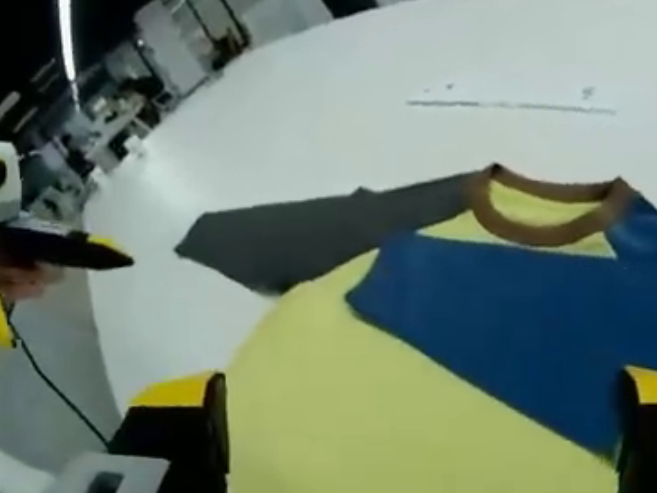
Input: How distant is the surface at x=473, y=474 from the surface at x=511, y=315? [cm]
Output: Approximately 10.7 centimetres.
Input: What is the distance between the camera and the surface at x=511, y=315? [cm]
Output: Its depth is about 22.7 centimetres.
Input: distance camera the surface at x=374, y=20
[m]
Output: Looks like 0.998 metres.
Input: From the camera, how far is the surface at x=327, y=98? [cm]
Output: That's 68.8 centimetres.
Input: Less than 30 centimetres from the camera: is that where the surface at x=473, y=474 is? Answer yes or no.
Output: yes
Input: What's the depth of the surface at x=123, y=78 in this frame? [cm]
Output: About 482.6 centimetres from the camera.
